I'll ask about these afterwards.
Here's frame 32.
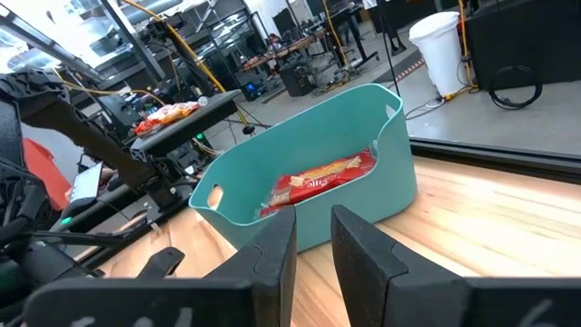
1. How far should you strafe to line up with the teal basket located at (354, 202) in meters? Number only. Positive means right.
0.064
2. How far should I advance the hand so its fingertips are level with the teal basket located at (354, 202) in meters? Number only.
0.202
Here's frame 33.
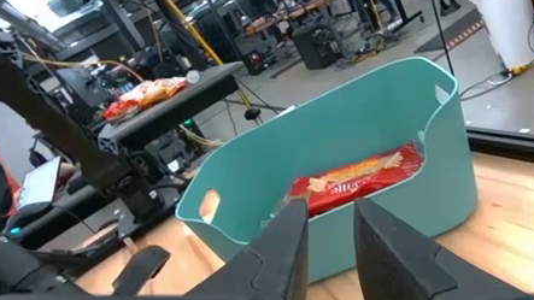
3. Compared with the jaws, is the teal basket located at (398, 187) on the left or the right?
right
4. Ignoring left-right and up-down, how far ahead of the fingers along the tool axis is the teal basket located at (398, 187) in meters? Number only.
0.191
